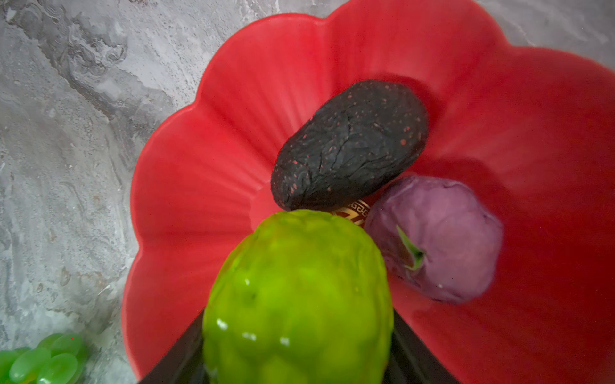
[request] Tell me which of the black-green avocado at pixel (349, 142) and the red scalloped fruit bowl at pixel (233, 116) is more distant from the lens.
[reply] red scalloped fruit bowl
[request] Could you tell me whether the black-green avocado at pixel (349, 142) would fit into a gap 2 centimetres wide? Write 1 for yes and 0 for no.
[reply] 0
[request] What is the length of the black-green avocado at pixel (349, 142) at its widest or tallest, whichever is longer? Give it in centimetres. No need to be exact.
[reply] 9
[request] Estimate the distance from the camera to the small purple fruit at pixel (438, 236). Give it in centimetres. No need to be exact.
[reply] 9
